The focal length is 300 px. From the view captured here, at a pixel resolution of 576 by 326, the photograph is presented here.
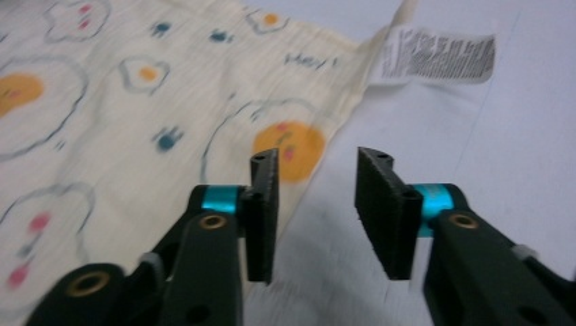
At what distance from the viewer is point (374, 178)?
88mm

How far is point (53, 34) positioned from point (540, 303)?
0.29m

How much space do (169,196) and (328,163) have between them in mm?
76

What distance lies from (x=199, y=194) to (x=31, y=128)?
0.478ft

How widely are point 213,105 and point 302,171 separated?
0.07 m

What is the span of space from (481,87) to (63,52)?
0.872 feet

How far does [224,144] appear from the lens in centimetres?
15.0

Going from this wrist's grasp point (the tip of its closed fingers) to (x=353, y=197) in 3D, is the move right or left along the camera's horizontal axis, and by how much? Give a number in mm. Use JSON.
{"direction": "right", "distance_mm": 21}

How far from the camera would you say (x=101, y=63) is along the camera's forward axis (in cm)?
19.0

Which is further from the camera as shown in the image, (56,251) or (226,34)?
(226,34)

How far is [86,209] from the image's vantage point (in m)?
0.13

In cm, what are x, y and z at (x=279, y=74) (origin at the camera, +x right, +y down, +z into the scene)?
(-0.5, -5.3, 17.8)

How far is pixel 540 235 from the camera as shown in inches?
4.71

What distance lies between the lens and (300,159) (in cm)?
14.3

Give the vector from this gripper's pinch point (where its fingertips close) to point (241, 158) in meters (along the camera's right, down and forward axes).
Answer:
(-0.032, -0.009, 0.033)

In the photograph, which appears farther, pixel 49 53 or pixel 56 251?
pixel 49 53

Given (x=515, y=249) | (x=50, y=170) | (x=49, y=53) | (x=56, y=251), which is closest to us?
(x=515, y=249)

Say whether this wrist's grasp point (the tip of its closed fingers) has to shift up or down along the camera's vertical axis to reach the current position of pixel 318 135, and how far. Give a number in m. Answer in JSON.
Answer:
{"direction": "up", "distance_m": 0.021}

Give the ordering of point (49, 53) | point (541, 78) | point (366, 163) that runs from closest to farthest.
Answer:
1. point (366, 163)
2. point (541, 78)
3. point (49, 53)

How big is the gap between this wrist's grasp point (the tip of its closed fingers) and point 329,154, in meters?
0.04

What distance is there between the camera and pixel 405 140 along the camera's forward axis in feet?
0.48

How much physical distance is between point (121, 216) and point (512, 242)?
0.14m

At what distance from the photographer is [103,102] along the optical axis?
0.17m

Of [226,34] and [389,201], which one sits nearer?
[389,201]

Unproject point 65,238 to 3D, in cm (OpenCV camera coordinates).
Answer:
(-9.5, 3.3, 12.6)

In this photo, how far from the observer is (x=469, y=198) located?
0.13 metres

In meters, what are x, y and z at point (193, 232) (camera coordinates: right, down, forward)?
(-0.020, 0.015, 0.064)
